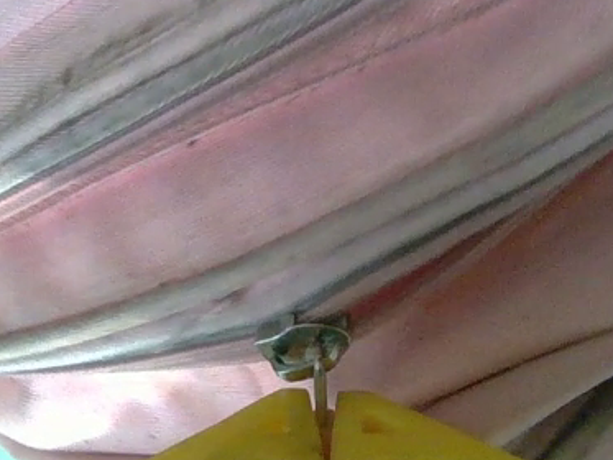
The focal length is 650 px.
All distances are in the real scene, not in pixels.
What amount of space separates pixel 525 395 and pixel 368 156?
53 mm

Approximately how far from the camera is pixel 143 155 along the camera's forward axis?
0.12 m

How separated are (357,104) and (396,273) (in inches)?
1.22

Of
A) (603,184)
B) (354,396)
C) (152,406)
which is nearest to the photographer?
(354,396)

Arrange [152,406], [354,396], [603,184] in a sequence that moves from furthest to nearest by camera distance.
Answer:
1. [152,406]
2. [603,184]
3. [354,396]

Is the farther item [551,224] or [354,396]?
[551,224]

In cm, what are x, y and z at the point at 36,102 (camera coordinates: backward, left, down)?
(-12.7, 5.3, -2.5)

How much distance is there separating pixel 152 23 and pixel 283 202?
0.04 meters

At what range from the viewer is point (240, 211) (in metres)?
0.12

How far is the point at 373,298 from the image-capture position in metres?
0.12

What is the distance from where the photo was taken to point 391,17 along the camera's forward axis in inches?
4.10

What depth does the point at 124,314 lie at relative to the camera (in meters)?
0.12

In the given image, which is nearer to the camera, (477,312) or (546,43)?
(546,43)

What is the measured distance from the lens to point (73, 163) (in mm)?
127

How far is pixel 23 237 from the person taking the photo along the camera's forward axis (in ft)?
0.46

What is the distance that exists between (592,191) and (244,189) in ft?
0.20

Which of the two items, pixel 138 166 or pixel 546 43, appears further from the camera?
pixel 138 166

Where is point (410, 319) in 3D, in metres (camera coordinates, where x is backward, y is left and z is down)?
(-0.123, -0.020, 0.017)

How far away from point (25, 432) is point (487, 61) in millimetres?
134

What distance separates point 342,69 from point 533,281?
0.167 feet

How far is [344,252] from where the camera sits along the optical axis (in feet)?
0.36

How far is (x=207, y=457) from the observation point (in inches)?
2.91

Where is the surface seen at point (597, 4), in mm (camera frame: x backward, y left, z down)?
(-95, -44, -34)
